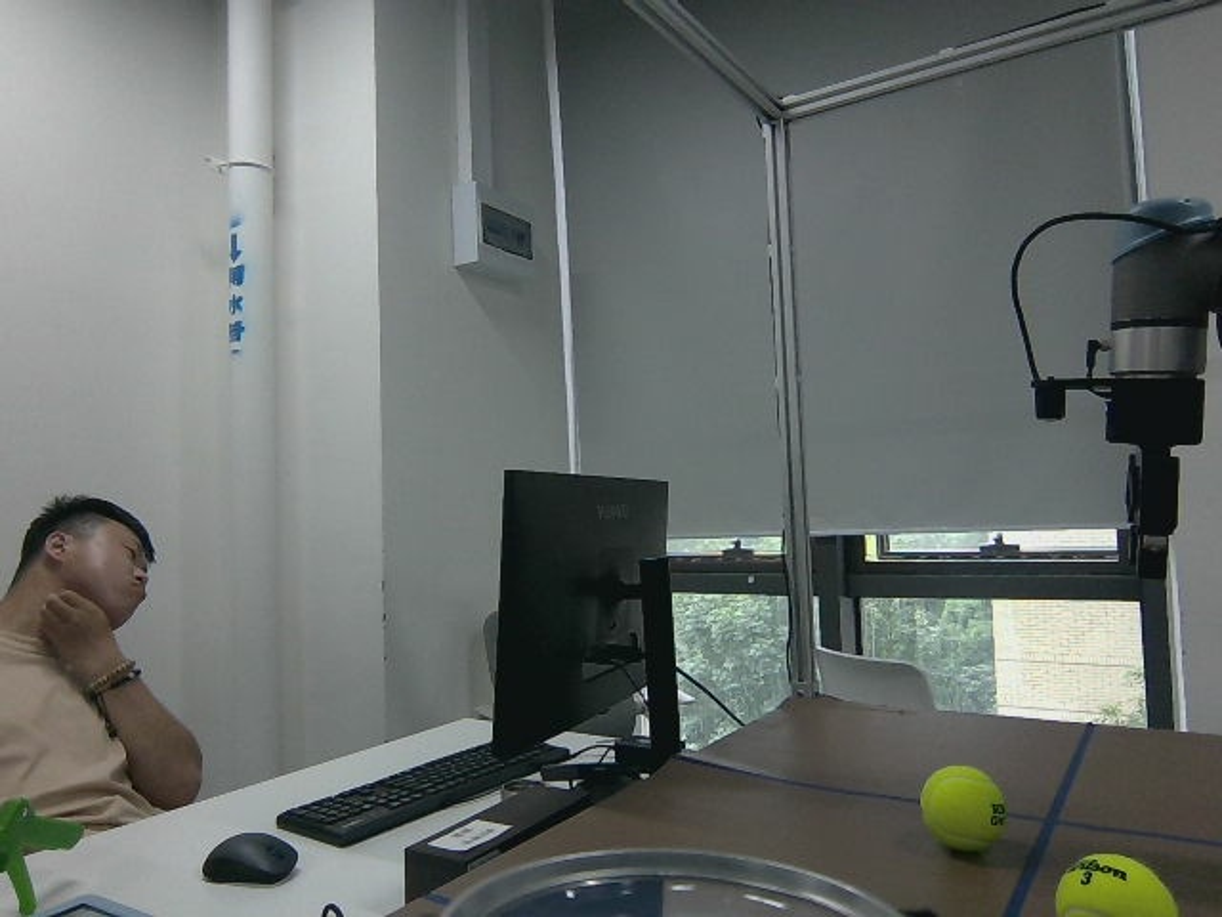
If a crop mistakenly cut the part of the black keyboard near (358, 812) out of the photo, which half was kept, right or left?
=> right
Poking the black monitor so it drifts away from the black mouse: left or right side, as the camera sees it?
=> left
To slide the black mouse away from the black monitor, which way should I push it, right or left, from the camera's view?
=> left
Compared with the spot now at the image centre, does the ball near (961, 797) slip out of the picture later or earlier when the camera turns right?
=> later
